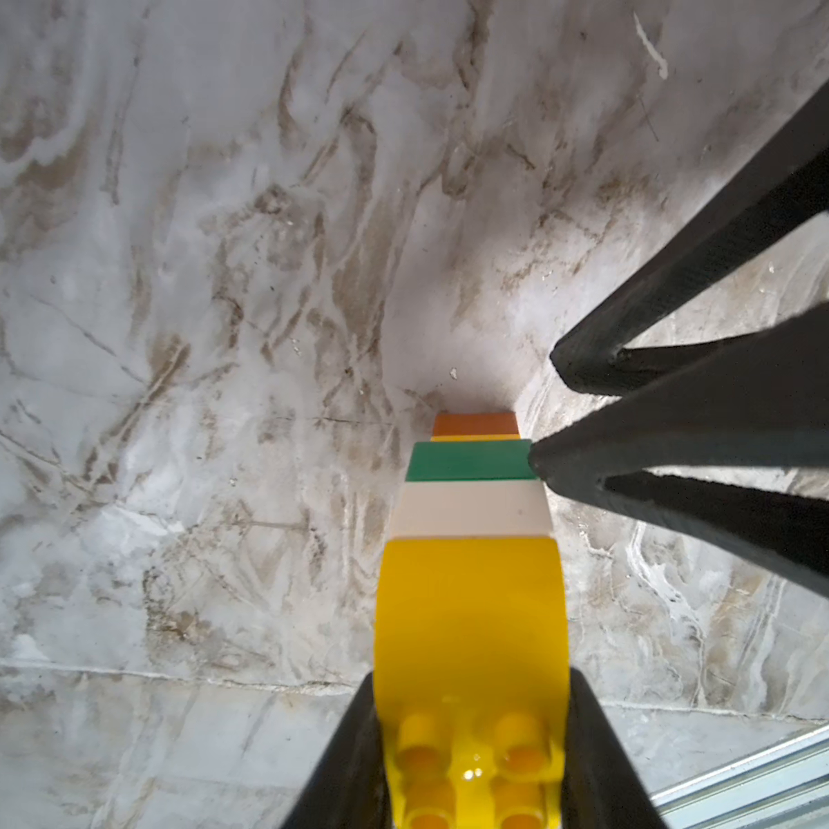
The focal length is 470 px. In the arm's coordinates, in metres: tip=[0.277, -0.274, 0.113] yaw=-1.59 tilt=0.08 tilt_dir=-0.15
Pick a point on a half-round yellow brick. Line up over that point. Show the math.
Half-round yellow brick: at (470, 608)
Spot straight below the gripper: (475, 694)
Offset right in the picture ≈ -0.002 m
Offset up in the picture ≈ 0.027 m
Picture right, in the arm's axes = (cos(yaw), sin(yaw)) = (cos(-1.59), sin(-1.59)) = (-0.019, -1.000)
Picture up, in the arm's axes = (-sin(yaw), cos(yaw)) = (1.000, -0.019)
Move = offset right × picture right + offset up × picture up = -0.002 × (-0.019, -1.000) + 0.027 × (1.000, -0.019) = (0.027, 0.001) m
New position = tip + move = (0.277, -0.274) + (0.027, 0.001) = (0.304, -0.273) m
Distance to move = √(0.027² + 0.001²) = 0.027 m
Already lined up (within 0.02 m)? 0.027 ≥ 0.02, so no
